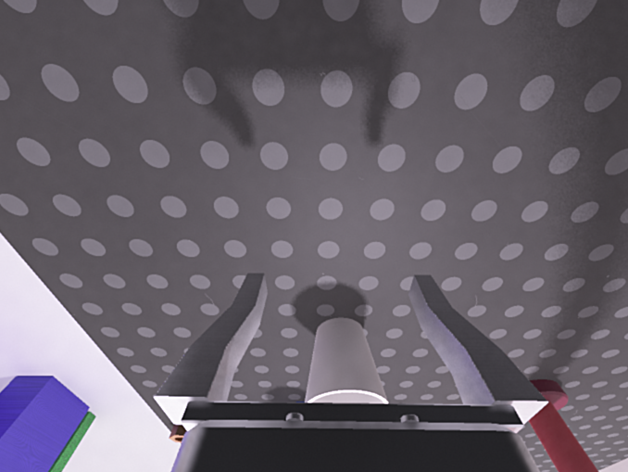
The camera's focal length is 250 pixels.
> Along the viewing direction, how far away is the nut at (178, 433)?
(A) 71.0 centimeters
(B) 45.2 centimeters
(B)
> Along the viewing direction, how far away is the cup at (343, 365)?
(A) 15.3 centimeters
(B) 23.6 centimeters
(B)
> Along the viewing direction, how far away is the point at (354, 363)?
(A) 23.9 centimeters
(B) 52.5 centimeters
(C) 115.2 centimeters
(A)
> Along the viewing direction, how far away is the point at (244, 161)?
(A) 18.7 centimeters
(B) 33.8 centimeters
(A)
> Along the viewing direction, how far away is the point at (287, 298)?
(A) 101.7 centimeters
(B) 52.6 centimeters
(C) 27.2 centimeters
(C)
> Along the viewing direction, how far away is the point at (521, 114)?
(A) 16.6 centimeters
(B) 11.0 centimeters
(A)
